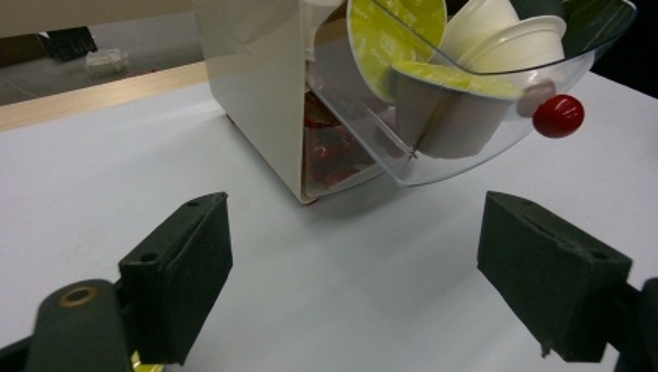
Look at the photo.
Input: how far away is the red knob at (557, 115) from the camera in this shot
1: 3 inches
2: 2 inches
3: 5 inches
4: 1 inch
Output: 3
Input: For this image, determine the depth of the spot at pixel (547, 134).
1: 5 inches
2: 3 inches
Output: 1
Input: Estimate depth: the spot at pixel (309, 118).
1: 12 inches
2: 7 inches
3: 4 inches
Output: 2
Input: What is the depth value of the spot at pixel (227, 45)?
1: 9 inches
2: 6 inches
Output: 1
Input: Can you tell me whether the spot at pixel (67, 115) or the spot at pixel (323, 279) is closer to the camera?
1: the spot at pixel (323, 279)
2: the spot at pixel (67, 115)
Output: 1
